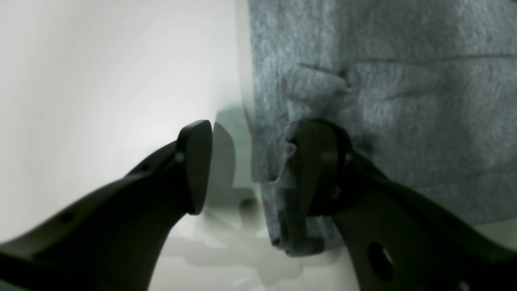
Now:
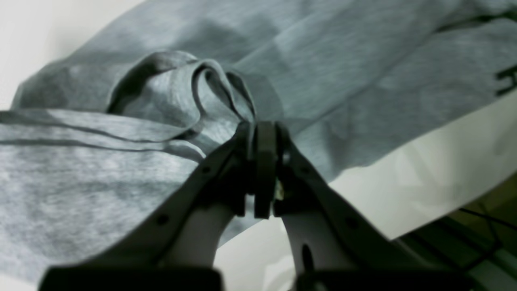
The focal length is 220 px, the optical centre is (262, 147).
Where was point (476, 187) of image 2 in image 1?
out of view
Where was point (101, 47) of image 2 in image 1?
out of view
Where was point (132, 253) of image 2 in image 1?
on the gripper
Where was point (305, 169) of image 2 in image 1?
on the gripper
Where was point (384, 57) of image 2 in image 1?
out of view
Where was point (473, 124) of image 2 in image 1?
out of view
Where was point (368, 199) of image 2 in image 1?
out of view
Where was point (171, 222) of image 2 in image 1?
on the gripper
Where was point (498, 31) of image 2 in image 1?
out of view
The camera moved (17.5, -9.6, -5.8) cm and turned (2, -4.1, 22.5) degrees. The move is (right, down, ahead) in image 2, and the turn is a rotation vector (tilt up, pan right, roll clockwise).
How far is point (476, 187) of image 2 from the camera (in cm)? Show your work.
Same point in image 1: out of view, so can't triangulate
Depth by eye ≈ 16.7 cm
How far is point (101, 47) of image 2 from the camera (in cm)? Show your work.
Same point in image 1: out of view, so can't triangulate
Depth by eye ≈ 12.6 cm
